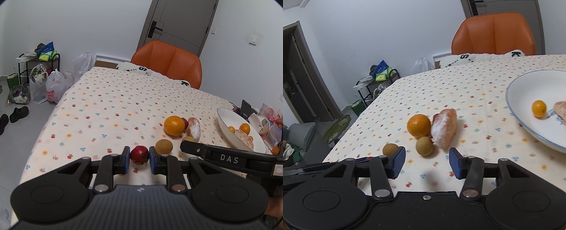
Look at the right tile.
What's the distance to the brown fruit near (x=425, y=146) from the camera position (millimetres)? A rough figure will do.
Answer: about 201 mm
Tell me how far into the scene the bowl near (x=523, y=87) sits, measured from the camera. Use millimetres. A rough figure will do.
Answer: about 220 mm
Find the depth of the spot at (x=554, y=101). Use millimetres. A rough figure will do.
Answer: about 190 mm
How far away does the spot at (x=348, y=70) sit from the point where this was shot (millimetres)? A rough figure will do.
Answer: about 2159 mm
Need the camera-distance difference: the spot at (x=309, y=56) minus the spot at (x=473, y=70). Use millimetres. A rough figure will do.
Answer: about 1428 mm
Could you tell me how far apart the spot at (x=473, y=70) and the brown fruit near (x=425, y=146) really are (millimetres)? A rough figure will do.
Answer: about 321 mm
The spot at (x=501, y=149) or the spot at (x=439, y=91): which one is nearer the camera?
Answer: the spot at (x=501, y=149)
distance from camera to the spot at (x=543, y=139) (millimetres)? A rough figure will do.
Answer: about 116 mm
